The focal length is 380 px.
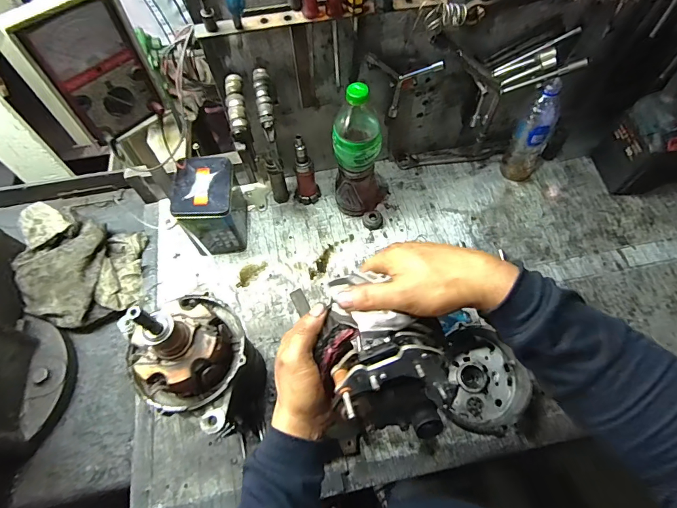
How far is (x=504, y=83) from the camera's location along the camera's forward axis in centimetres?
60.7

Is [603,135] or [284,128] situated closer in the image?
[284,128]

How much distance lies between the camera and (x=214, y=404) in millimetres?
446

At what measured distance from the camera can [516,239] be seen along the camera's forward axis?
28.55 inches

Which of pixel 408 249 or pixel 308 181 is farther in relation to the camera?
pixel 308 181

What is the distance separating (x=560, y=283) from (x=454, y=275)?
477 mm

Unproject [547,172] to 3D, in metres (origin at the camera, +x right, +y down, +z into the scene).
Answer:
(0.438, -0.171, 0.802)

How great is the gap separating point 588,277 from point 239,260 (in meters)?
0.64

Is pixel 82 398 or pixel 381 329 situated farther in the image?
pixel 82 398

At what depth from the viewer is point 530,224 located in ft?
2.43

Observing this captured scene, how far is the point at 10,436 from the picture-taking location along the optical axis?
0.56 meters

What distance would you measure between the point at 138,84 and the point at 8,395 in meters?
0.50

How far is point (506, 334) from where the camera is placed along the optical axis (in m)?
0.33

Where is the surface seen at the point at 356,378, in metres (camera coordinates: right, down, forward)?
(0.015, 0.105, 0.323)

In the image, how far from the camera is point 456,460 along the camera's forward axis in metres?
0.56

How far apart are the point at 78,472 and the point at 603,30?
3.506 ft

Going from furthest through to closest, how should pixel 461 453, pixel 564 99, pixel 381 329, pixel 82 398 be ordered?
pixel 564 99 > pixel 82 398 > pixel 461 453 > pixel 381 329

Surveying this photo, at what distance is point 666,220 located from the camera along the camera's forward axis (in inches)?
29.09

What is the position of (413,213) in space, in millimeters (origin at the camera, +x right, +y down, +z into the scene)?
(149, -81, 760)

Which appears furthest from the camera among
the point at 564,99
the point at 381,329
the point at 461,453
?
the point at 564,99

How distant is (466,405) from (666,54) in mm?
705

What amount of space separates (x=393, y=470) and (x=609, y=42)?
2.503 feet

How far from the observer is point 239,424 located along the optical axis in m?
0.58
